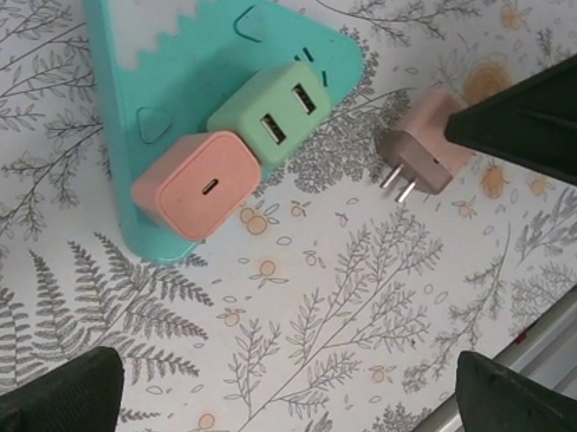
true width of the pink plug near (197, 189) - 4cm.
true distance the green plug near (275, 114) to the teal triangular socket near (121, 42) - 7cm.
